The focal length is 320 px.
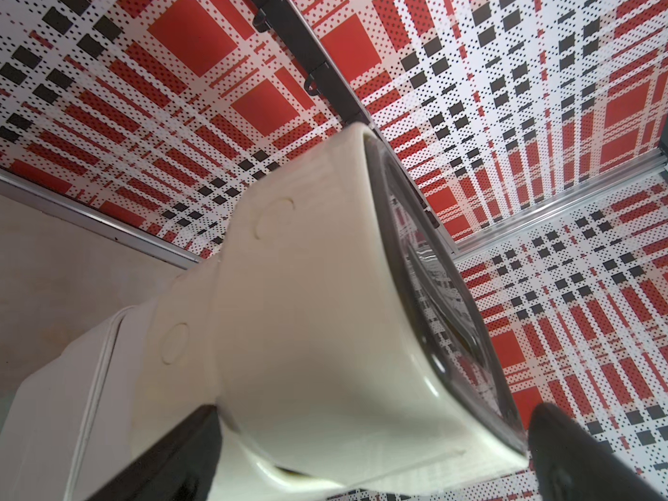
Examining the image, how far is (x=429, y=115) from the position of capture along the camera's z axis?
49.4 cm

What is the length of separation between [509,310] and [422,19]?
59.3cm

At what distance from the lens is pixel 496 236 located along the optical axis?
0.760 m

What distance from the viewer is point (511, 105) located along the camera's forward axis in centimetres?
48.7

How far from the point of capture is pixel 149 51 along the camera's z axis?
0.409 m

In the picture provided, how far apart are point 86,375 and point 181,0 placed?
0.357 m

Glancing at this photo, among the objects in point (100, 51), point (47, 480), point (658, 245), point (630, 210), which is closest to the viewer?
point (47, 480)

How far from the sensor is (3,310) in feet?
1.474

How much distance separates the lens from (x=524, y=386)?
63.0cm

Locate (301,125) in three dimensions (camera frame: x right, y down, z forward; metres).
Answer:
(-0.047, -0.182, 0.503)

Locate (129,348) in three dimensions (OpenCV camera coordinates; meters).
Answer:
(-0.122, 0.055, 0.213)

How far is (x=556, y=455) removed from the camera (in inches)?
3.03

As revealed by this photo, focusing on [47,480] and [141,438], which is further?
[47,480]

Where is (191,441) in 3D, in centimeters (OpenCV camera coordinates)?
(-3.5, 4.5, 8.7)

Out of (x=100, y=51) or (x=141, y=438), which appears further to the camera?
(x=100, y=51)

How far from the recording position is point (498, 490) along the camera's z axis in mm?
593

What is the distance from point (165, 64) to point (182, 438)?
0.459 m

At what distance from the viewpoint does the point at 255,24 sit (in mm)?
334

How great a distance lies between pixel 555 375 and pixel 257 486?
696 millimetres

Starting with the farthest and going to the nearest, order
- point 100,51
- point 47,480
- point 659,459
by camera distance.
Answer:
1. point 659,459
2. point 100,51
3. point 47,480

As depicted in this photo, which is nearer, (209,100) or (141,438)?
(141,438)

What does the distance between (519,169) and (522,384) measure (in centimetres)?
42.1

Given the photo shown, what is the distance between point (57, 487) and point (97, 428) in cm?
2.9
